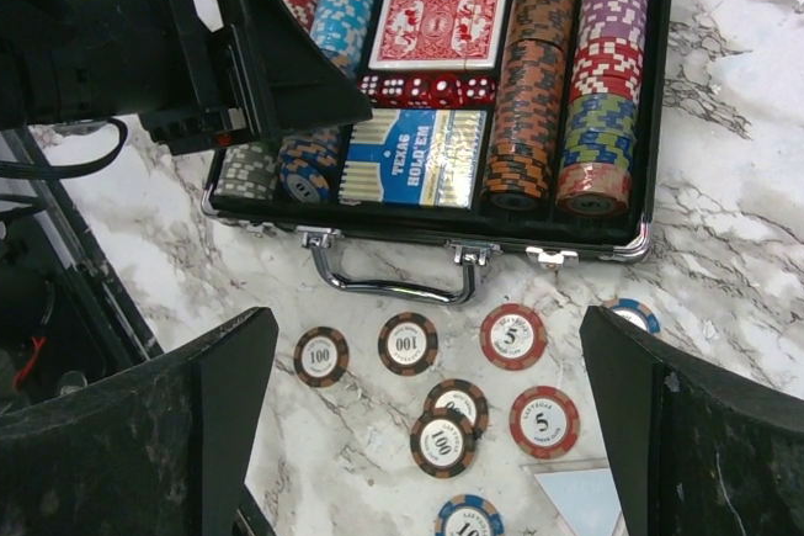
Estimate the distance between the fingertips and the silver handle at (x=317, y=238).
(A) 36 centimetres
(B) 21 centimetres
(B) 21 centimetres
